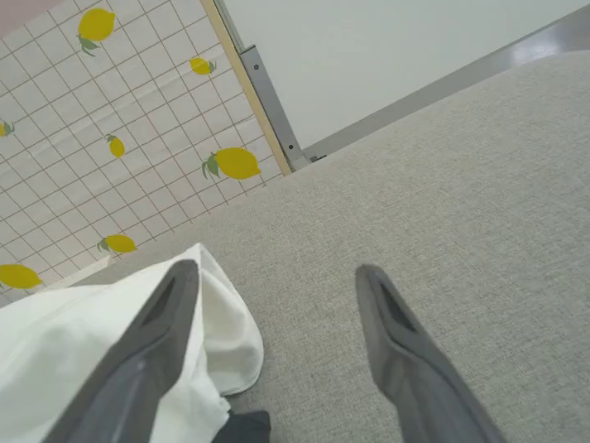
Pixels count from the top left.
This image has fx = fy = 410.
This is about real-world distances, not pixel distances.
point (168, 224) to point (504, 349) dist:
0.830 metres
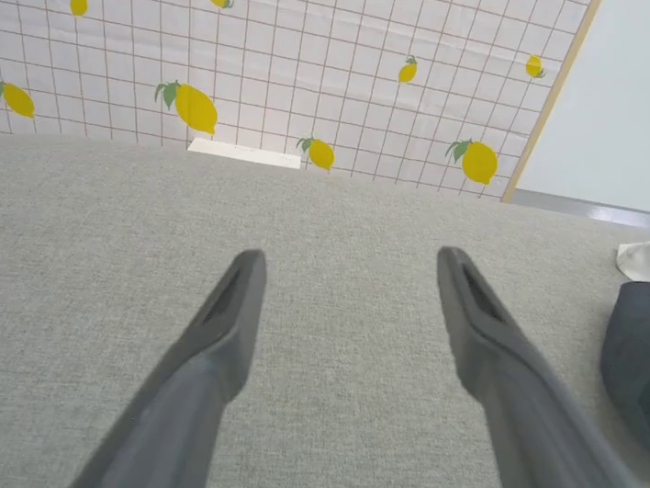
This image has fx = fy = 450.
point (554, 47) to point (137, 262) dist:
0.848 metres
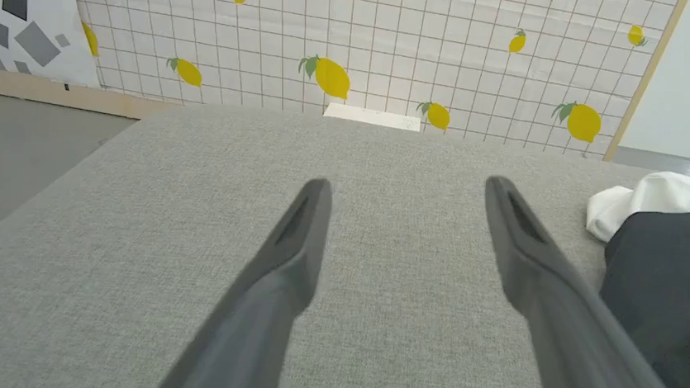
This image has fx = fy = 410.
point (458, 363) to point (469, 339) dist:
0.016 metres
